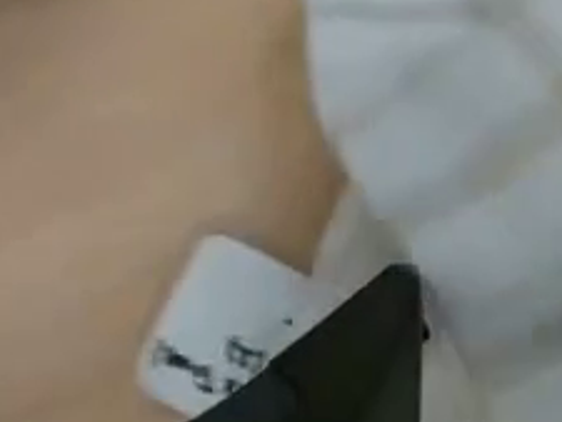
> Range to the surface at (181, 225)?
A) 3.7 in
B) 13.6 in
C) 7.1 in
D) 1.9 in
C
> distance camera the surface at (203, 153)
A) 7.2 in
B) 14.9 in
A
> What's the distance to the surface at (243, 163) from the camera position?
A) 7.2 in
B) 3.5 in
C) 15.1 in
A
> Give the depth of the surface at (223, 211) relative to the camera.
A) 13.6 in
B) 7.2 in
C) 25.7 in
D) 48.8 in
B
